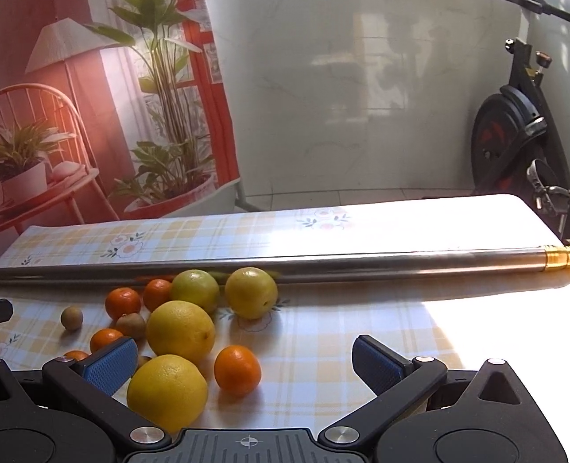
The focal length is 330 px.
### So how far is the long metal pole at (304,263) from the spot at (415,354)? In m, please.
0.135 m

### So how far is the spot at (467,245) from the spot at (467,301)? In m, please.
0.099 m

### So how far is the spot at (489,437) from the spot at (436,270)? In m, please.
0.280 m

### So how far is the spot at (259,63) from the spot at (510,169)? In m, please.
0.984 m

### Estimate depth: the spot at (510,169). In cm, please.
90.0 cm

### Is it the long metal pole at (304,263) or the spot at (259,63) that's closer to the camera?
the long metal pole at (304,263)

